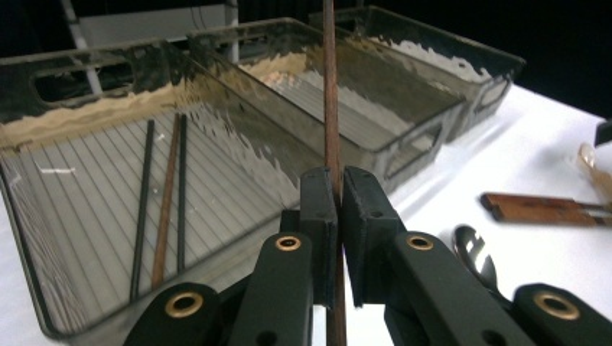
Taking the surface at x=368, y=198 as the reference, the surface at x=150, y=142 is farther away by 22.1 cm.
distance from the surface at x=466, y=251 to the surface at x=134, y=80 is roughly 34.8 cm
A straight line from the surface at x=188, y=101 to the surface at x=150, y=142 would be 5.8 cm long.
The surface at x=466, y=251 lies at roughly 23.5 cm from the camera.
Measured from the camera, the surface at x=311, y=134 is 24.7 cm away.
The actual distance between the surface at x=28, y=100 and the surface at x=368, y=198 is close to 32.7 cm.
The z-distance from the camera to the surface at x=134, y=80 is 32.3 cm.
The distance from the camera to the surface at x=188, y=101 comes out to 33.0 cm.
